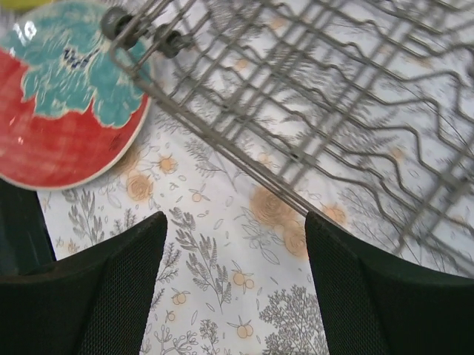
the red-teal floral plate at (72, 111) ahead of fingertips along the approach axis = 18.3 cm
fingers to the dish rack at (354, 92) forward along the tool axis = 16.7 cm
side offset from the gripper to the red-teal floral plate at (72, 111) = Left by 18.2 cm
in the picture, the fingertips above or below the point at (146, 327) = Above
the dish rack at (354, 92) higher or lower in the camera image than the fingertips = Higher
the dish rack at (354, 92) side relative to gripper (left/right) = Right
